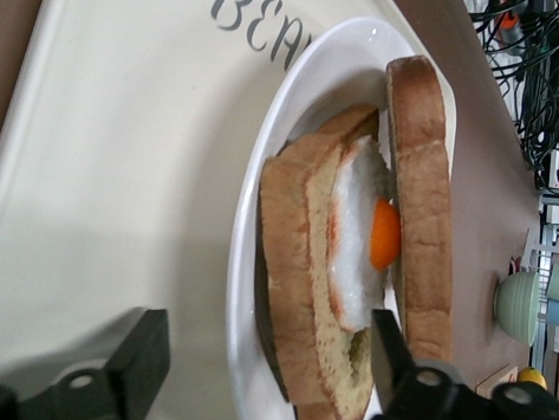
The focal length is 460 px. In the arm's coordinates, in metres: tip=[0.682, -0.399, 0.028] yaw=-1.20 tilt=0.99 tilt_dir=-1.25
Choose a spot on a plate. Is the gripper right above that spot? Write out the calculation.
Plate: pixel (338, 72)
Going straight down, the gripper lands at: (252, 322)
Error right in the image: about 0.068 m
Error up in the image: about 0.093 m
Image right, in the arm's axes = (cos(yaw), sin(yaw)) = (cos(-1.20), sin(-1.20)) = (0.362, -0.932)
Image up, in the arm's axes = (-sin(yaw), cos(yaw)) = (0.932, 0.362)
Move = error right * image right + error up * image up = 0.068 * (0.362, -0.932) + 0.093 * (0.932, 0.362) = (0.111, -0.030) m
New position = tip + move = (0.682, -0.399) + (0.111, -0.030) = (0.793, -0.429) m
Distance to move = sqrt(0.111^2 + (-0.030)^2) = 0.115 m
Lined up (within 0.02 m)? 0.115 >= 0.02, so no
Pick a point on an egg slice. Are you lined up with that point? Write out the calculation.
Egg slice: pixel (362, 178)
Going straight down, the gripper lands at: (252, 322)
Error right in the image: about 0.057 m
Error up in the image: about 0.047 m
Image right, in the arm's axes = (cos(yaw), sin(yaw)) = (cos(-1.20), sin(-1.20)) = (0.362, -0.932)
Image up, in the arm's axes = (-sin(yaw), cos(yaw)) = (0.932, 0.362)
Move = error right * image right + error up * image up = 0.057 * (0.362, -0.932) + 0.047 * (0.932, 0.362) = (0.064, -0.036) m
New position = tip + move = (0.682, -0.399) + (0.064, -0.036) = (0.746, -0.435) m
Distance to move = sqrt(0.064^2 + (-0.036)^2) = 0.073 m
Lined up (within 0.02 m)? 0.073 >= 0.02, so no
